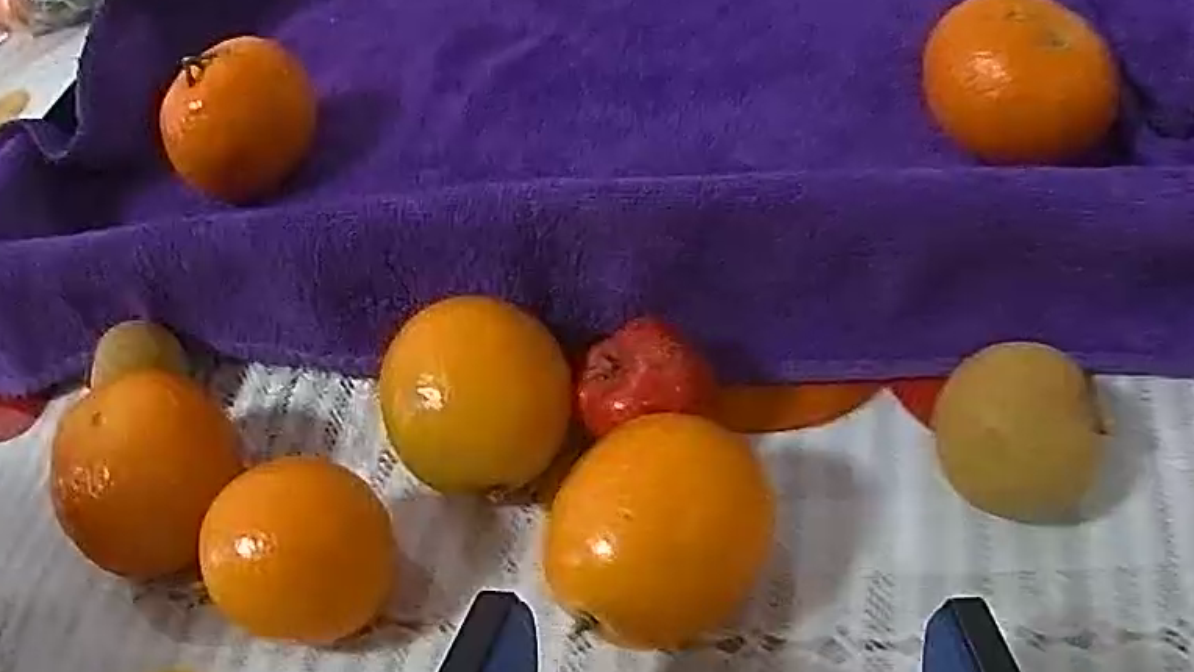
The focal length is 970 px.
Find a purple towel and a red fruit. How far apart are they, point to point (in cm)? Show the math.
Purple towel: at (616, 75), depth ≈ 24.5 cm
Red fruit: at (633, 372), depth ≈ 15.8 cm
Gap across the image ≈ 8.0 cm
Depth gap = 24.5 - 15.8 = 8.7 cm
Distance = √(gap across the image² + depth gap²) = √(8.0² + 8.7²) = 11.8 cm
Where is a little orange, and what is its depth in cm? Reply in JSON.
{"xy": [235, 111], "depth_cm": 21.3}
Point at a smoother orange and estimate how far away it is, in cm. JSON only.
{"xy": [1024, 83], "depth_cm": 18.2}
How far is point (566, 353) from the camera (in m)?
0.175
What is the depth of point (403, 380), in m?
0.154
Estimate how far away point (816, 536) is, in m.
0.157
